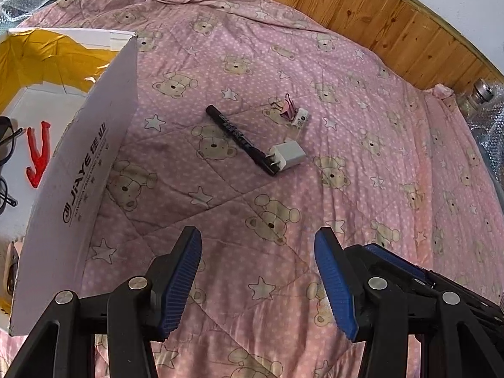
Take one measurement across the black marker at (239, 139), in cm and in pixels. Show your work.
True size ≈ 13.6 cm
Opposite edges: (206, 108), (276, 173)
Size in the image = √((276 − 206)² + (173 − 108)²) = 96 px
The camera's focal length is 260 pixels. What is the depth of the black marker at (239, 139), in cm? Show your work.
Depth = focal length × true size / size in the image = 260 × 13.6 / 96 = 36.8 cm
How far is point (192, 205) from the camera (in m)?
0.29
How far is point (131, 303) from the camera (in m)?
0.07
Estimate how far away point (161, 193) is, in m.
0.28
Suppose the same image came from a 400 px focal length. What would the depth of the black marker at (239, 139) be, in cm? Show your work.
Depth = focal length × true size / size in the image = 400 × 13.6 / 96 = 56.7 cm
